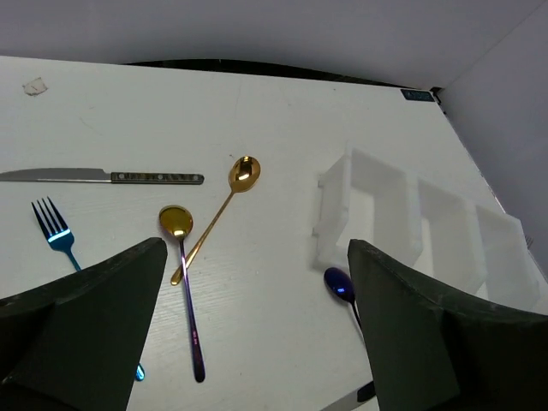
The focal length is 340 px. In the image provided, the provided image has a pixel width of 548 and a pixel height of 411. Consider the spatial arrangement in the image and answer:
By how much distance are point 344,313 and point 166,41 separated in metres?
0.484

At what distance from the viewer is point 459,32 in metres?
0.702

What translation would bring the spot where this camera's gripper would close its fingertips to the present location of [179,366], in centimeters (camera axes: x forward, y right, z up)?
(20.2, -8.8, -14.9)

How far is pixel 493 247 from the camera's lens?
0.593m

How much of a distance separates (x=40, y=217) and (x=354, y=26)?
23.15 inches

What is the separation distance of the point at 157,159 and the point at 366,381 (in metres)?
0.397

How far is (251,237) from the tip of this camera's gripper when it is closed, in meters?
0.305

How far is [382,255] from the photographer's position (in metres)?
0.119

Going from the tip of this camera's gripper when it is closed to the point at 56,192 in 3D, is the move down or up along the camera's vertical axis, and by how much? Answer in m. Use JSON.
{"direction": "up", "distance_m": 0.036}

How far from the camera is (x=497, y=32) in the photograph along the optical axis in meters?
0.730

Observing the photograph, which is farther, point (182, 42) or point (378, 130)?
point (378, 130)

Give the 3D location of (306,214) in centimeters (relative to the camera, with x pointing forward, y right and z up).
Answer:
(50.8, 5.9, -0.9)

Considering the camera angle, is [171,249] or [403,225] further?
[403,225]

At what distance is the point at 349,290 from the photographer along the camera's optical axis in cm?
46.1

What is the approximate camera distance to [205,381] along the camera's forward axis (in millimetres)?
355

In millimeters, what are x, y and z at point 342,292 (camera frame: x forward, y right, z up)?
(457, 103, -114)

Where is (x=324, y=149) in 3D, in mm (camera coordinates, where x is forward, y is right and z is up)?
(587, 100, 104)

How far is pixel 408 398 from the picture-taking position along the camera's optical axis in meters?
0.087

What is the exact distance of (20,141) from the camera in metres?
0.391

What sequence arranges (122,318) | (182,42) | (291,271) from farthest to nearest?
(182,42) → (291,271) → (122,318)

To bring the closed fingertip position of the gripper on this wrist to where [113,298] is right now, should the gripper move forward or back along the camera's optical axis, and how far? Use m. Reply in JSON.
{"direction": "back", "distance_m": 0.048}

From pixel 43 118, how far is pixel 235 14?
0.312m

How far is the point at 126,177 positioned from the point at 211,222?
120mm

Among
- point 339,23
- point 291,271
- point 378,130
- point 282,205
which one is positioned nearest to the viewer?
point 291,271

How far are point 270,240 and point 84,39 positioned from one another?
1.251 ft

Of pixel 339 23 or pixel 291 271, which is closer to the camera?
pixel 291 271

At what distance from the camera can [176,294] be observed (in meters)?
0.383
